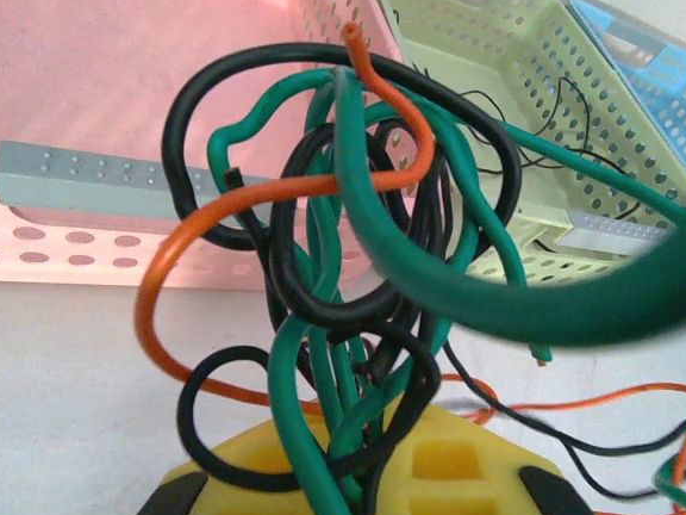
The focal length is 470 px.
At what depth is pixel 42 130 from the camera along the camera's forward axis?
0.720ft

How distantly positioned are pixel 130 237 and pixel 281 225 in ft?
0.375

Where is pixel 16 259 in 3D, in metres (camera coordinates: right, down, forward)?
(-0.114, 0.001, 0.164)

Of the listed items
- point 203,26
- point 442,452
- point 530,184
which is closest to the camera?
point 442,452

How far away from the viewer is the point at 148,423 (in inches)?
6.82

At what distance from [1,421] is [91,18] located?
9.13 inches

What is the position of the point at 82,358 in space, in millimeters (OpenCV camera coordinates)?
(-97, 37, 177)

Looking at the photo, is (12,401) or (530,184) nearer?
(12,401)

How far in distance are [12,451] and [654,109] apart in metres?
0.647

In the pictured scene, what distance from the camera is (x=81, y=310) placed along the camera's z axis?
18.6cm

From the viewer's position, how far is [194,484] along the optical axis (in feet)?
0.205

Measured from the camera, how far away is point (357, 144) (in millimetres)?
61

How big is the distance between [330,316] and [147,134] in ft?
0.710

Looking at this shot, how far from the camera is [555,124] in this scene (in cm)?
39.6

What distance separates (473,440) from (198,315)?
0.508ft

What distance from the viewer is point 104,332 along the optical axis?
0.606ft

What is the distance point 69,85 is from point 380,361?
248mm

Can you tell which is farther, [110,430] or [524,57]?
[524,57]

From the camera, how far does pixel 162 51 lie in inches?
11.18

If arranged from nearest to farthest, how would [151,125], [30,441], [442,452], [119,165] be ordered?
[442,452] < [119,165] < [30,441] < [151,125]

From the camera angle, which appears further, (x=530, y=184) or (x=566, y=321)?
(x=530, y=184)

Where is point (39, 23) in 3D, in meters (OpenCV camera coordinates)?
(-0.168, -0.129, 0.258)

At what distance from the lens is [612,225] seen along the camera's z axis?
0.720 ft
